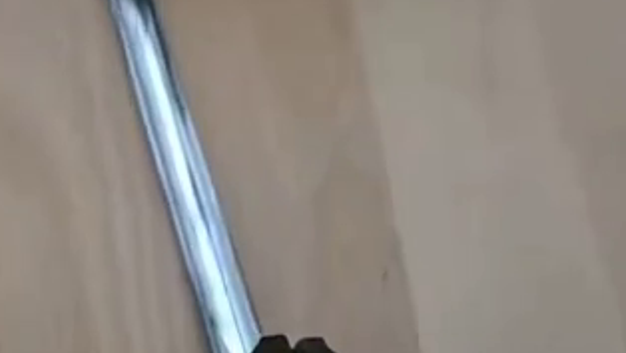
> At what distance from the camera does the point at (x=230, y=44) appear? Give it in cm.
16.3 cm
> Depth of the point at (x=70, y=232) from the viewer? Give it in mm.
136 mm
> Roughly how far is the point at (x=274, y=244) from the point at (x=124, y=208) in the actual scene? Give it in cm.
3.4 cm
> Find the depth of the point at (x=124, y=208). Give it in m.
0.141 m
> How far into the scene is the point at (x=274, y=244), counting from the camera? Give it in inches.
5.7 in
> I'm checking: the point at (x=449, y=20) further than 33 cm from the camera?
no
